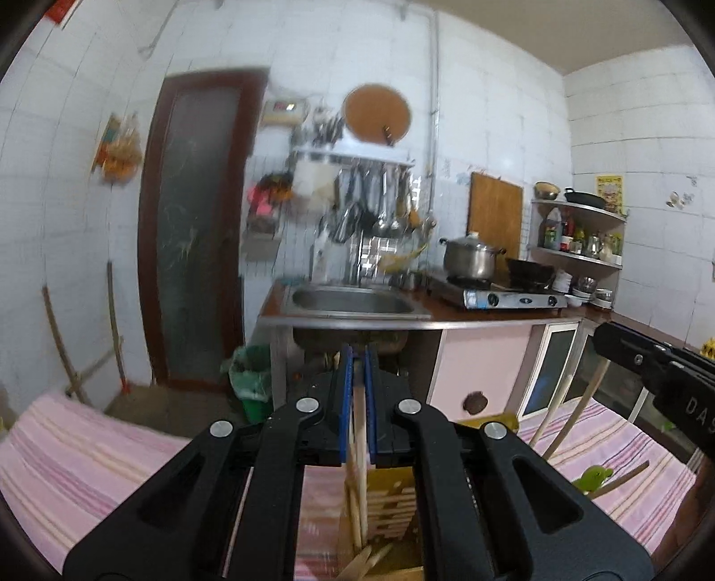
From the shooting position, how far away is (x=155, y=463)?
0.691 feet

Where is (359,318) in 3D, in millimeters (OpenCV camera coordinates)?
(5, 107, 857)

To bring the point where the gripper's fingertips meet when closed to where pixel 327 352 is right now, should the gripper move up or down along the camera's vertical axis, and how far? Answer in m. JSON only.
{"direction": "down", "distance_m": 0.208}

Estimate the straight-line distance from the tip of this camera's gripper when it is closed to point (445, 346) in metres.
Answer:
0.91

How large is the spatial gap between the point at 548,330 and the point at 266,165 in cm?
155.6

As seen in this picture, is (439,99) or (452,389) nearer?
(452,389)

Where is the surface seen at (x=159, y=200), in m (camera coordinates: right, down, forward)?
(-1.054, -0.448, 1.142)

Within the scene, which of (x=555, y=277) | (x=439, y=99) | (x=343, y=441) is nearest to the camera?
(x=343, y=441)

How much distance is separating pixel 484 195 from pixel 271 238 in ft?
3.95

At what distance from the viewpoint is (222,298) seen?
4.353ft

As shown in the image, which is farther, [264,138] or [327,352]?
[264,138]

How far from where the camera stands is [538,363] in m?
1.09

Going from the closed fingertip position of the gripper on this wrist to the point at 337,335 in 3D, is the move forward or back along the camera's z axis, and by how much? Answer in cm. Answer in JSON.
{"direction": "forward", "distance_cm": 79.2}

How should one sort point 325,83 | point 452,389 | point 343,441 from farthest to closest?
point 325,83 > point 452,389 > point 343,441

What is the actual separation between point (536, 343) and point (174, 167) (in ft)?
6.62

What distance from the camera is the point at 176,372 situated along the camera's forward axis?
1.36 meters

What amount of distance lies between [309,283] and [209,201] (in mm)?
669

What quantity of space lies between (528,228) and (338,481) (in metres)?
1.87

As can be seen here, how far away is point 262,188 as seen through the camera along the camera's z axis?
1.19 metres

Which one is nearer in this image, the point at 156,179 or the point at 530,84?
the point at 156,179

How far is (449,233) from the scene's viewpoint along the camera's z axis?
57.25 inches

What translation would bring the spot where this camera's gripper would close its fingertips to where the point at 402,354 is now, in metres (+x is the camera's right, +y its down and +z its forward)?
(0.195, 0.268, 1.030)

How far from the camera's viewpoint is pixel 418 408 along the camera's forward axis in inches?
2.99

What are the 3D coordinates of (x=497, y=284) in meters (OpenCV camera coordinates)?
(0.656, 0.001, 1.178)

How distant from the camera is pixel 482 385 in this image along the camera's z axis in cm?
110.7

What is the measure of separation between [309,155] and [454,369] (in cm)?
112.6

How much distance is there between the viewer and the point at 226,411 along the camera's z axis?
51.50 inches
